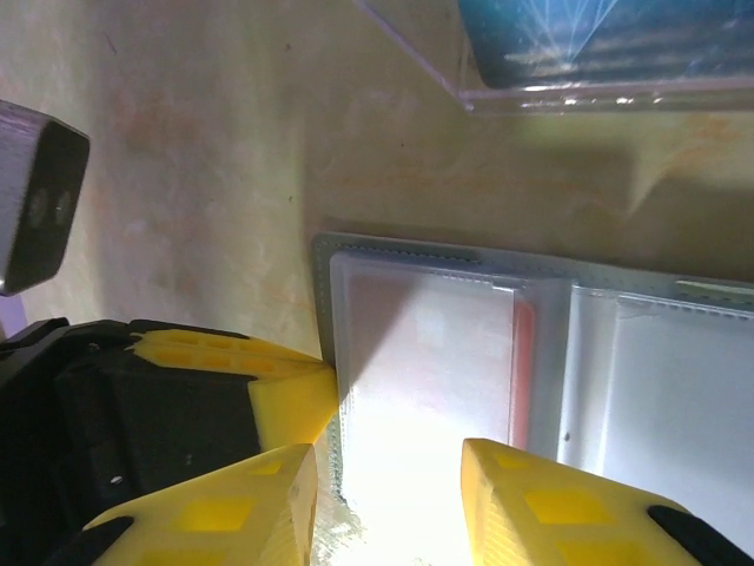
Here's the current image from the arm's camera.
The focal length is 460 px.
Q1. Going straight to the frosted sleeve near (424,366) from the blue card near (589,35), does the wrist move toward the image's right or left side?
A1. Left

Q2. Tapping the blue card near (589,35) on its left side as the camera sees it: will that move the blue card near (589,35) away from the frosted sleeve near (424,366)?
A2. Yes

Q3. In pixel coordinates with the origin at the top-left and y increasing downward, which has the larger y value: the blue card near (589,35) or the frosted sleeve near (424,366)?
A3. The frosted sleeve

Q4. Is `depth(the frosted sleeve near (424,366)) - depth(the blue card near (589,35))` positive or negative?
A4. Positive

